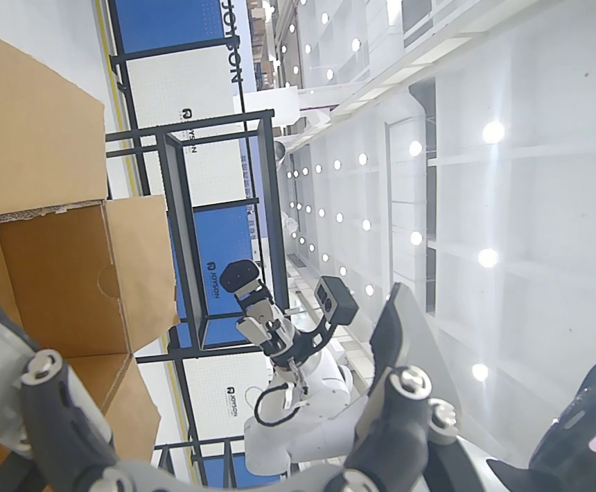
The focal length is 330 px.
direct distance the spot at pixel (357, 269)–the spot at pixel (376, 80) (cm) ... 339
viewer distance to the spot at pixel (376, 80) (cm) ... 550
the spot at pixel (95, 318) or the spot at pixel (391, 241) farther away ... spot at pixel (391, 241)
